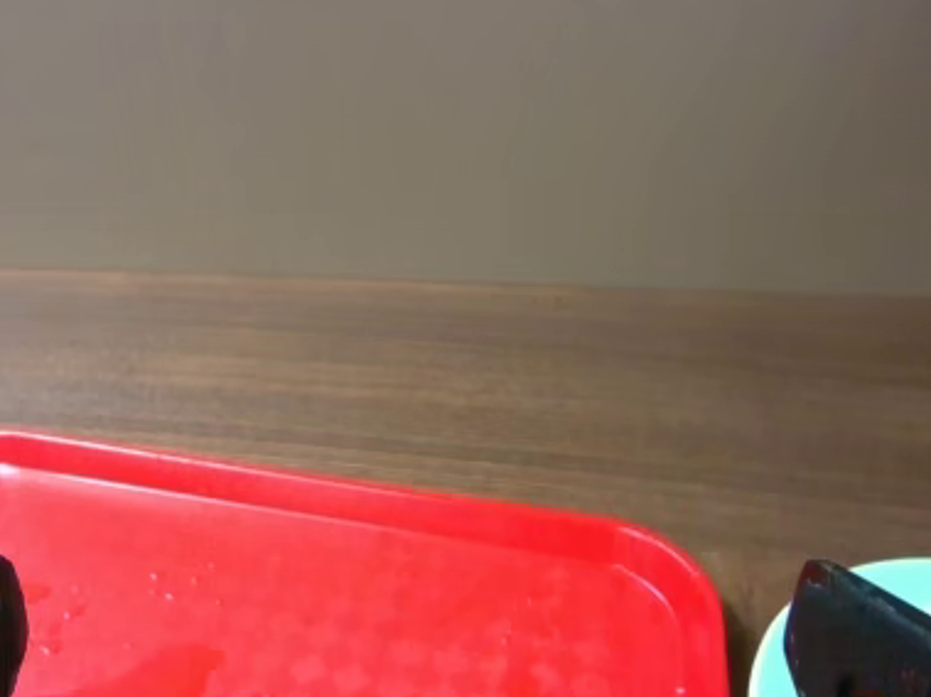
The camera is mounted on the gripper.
The red tray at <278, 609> — how far ahead of the fingertips along the approach axis? Round it. Tell me briefly.
Close to 18 cm.
sideways move needed to align with the red tray? Round it. Tell me briefly.
About 5 cm to the left, I think.
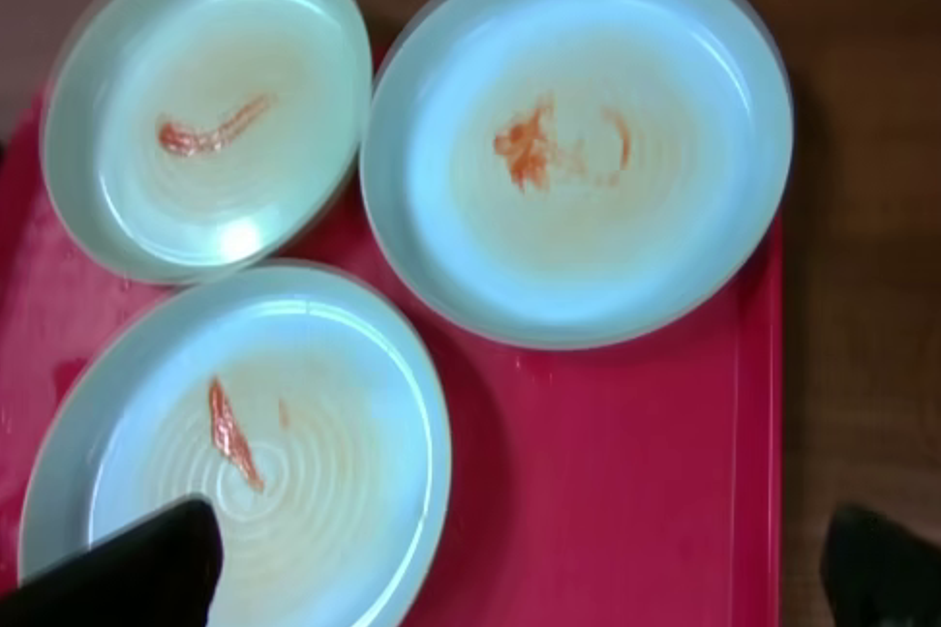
The plate at <283, 333> — how far ahead of the fingertips along the approach axis? Round it. Tell me briefly.
Close to 18 cm.
sideways move needed to align with the red tray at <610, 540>? Round it. Tell me briefly.
About 3 cm to the right, I think.
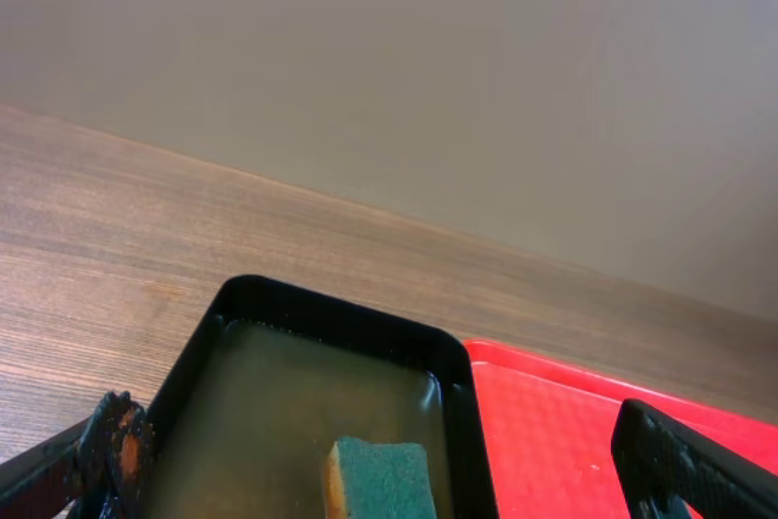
The red tray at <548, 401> — how far ahead of the fingertips along the approach axis? Round it. Tell me briefly.
Close to 23 cm.
sideways move needed to align with the red tray? Round it. Tell me briefly.
About 14 cm to the right, I think.
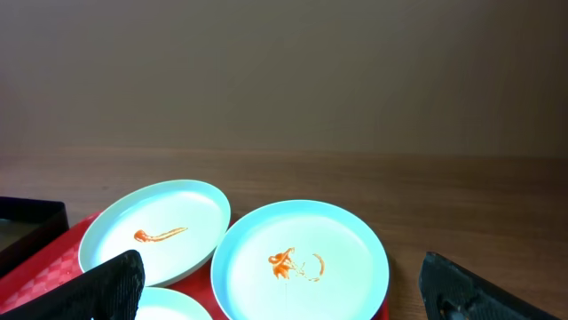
The red tray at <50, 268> — how far ahead of the fingertips along the approach axis? Round it. Tell me briefly.
Close to 18 cm.
sideways move needed to align with the plate at <332, 257>? Round it. Tell me briefly.
About 6 cm to the right, I think.
